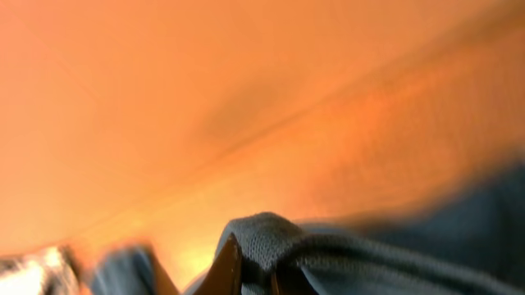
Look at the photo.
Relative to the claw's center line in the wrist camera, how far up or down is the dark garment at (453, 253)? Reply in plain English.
In the wrist camera image, the vertical offset of the dark garment at (453, 253) from the gripper's pointing line is 76 mm down.
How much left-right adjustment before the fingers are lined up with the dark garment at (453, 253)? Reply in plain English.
To line the gripper up with the dark garment at (453, 253), it needs to move 137 mm to the right.
